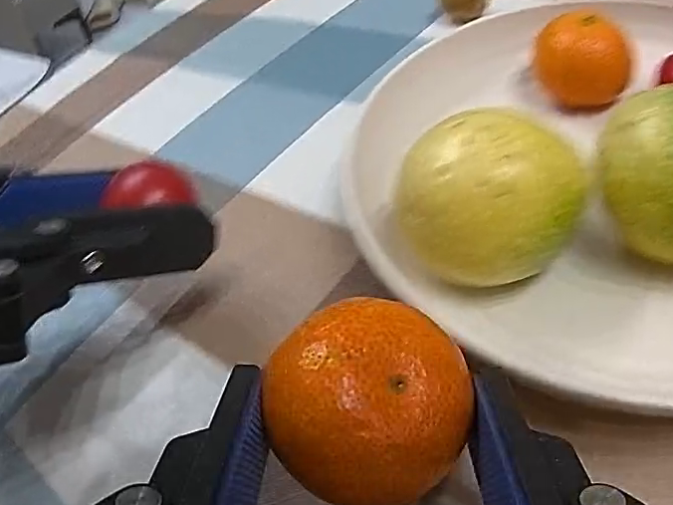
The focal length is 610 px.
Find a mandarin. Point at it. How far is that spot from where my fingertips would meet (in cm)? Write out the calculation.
Where the fingertips would meet: at (373, 407), depth ≈ 12.9 cm
Mandarin: at (368, 403), depth ≈ 10.1 cm
Ahead = object depth - fingertip depth = 10.1 - 12.9 = -2.8 cm
Right of the fingertips ≈ -0.1 cm
Down from the fingertips ≈ -0.9 cm
Straight-line distance = √(ahead² + right² + down²) = √((-2.8)² + (-0.1)² + (-0.9)²) = 2.9 cm
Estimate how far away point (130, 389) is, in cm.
17.7
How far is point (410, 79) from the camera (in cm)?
22.8
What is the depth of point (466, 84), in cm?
24.0
